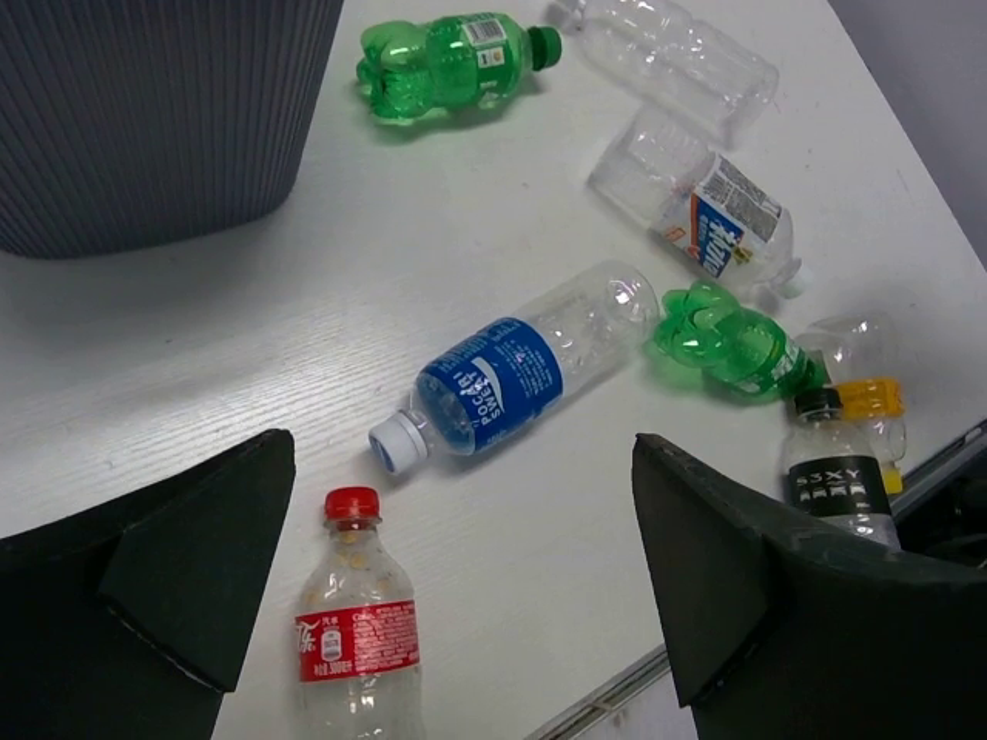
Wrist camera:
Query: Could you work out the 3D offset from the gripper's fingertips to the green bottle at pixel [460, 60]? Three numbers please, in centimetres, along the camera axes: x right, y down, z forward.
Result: (-0.9, -23.3, 26.3)
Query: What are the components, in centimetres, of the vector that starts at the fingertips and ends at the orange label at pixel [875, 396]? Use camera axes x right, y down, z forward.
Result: (31.1, 0.0, 31.7)
